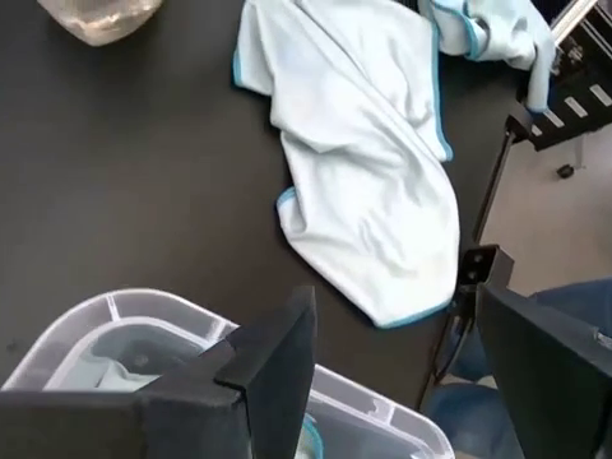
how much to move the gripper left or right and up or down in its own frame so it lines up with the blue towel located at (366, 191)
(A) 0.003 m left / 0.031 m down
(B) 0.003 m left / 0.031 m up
(A)
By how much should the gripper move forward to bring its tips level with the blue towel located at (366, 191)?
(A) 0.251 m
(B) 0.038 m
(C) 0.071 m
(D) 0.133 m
(A)
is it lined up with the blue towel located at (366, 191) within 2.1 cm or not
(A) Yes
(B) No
(B)
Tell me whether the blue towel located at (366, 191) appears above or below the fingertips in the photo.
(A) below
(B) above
(B)
